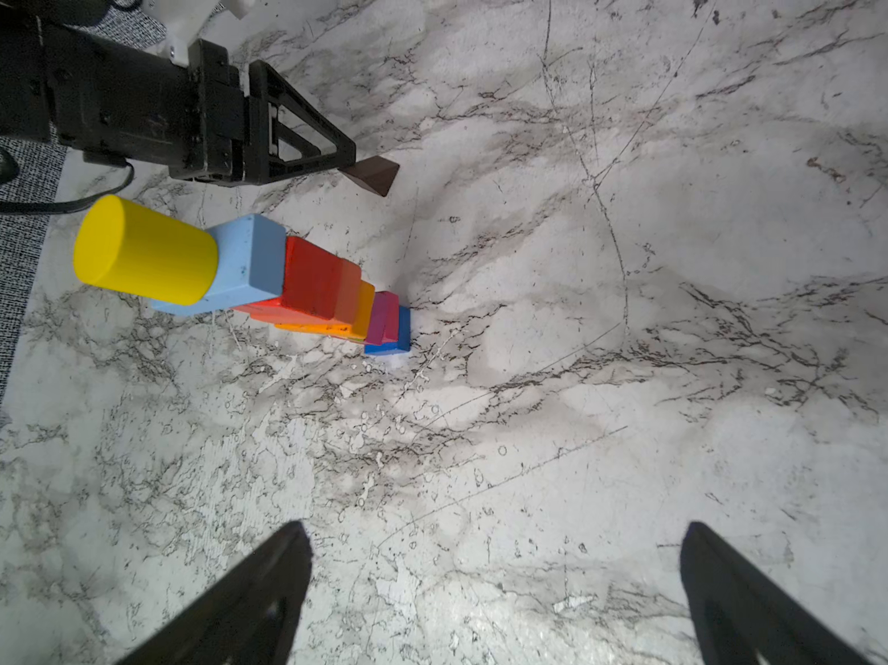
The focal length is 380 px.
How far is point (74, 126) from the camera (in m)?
0.195
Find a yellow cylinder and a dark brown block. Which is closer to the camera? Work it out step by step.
Yellow cylinder: at (143, 251), depth ~ 13.0 cm
Dark brown block: at (375, 175), depth ~ 29.2 cm
Comparison: 13.0 < 29.2
Closer to the camera: yellow cylinder
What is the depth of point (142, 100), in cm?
20.8
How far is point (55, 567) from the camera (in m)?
0.391
